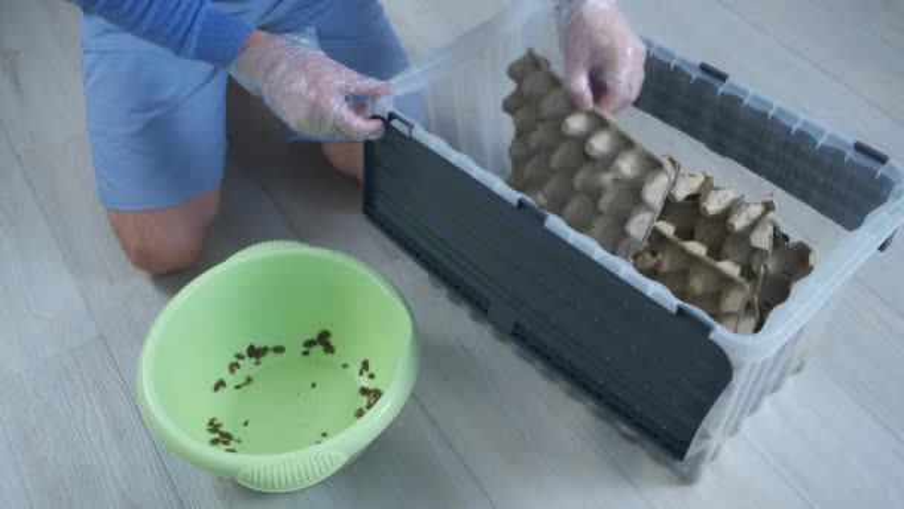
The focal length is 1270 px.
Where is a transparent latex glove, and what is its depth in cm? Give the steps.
Position in the image: (308, 87)
Edges: (243, 49), (381, 128)
Size in the image = √((381 - 243)² + (128 - 49)²) = 159 px
Physical size ≈ 15.4 cm
Distance = focal length · physical size / size in the image = 1270 · 15.4 / 159 = 123.0 cm
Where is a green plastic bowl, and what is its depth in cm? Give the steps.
Position in the image: (284, 383)
Edges: (141, 413), (412, 320)
Size in the image = √((412 - 141)² + (413 - 320)²) = 287 px
Physical size ≈ 29.0 cm
Distance = focal length · physical size / size in the image = 1270 · 29.0 / 287 = 128.3 cm
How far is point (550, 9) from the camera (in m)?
1.376
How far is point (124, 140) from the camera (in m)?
1.378
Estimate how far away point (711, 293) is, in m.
1.164
